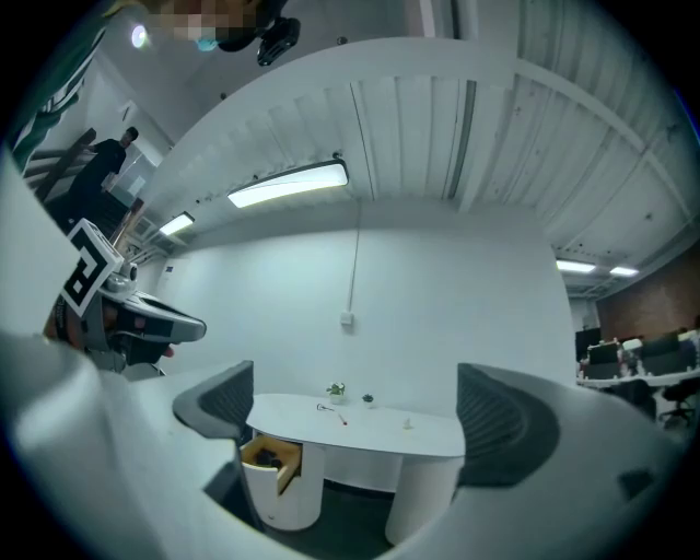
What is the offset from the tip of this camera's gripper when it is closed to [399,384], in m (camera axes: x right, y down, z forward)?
(0.331, 0.620, 0.865)

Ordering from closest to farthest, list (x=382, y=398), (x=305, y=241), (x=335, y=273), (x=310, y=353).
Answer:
(x=382, y=398), (x=310, y=353), (x=335, y=273), (x=305, y=241)

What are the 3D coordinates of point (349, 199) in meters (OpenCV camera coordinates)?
(-0.015, -0.903, 1.682)

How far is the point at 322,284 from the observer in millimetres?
1392

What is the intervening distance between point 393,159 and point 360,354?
5.220ft

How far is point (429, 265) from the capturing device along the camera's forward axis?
4.032ft

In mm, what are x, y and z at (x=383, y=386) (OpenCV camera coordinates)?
(218, 695, 991)

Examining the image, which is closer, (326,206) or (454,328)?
(454,328)

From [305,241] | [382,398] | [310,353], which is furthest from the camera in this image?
[305,241]

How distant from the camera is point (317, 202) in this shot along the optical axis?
1.771 meters

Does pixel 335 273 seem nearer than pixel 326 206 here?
Yes

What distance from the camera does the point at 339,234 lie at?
61.24 inches

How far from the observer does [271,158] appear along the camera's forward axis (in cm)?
123.4

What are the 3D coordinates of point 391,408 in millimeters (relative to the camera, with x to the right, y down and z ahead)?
(263, 823, 914)

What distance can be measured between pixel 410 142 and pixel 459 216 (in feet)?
2.584

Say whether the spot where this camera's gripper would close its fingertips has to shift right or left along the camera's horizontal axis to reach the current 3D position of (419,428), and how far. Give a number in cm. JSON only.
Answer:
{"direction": "right", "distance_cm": 35.3}

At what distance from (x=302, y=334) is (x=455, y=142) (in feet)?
6.438

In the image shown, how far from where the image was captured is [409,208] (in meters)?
1.487

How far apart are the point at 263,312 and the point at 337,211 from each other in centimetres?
126.8

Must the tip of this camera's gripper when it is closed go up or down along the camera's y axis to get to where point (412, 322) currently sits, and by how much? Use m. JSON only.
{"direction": "down", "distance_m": 0.224}

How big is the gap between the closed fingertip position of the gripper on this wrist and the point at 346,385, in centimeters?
115.2

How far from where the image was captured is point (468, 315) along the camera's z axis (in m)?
1.019

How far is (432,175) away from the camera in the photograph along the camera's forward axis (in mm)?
1269

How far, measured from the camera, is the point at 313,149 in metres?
1.163

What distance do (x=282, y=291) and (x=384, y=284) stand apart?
0.918 meters

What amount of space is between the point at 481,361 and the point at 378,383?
72.0 centimetres
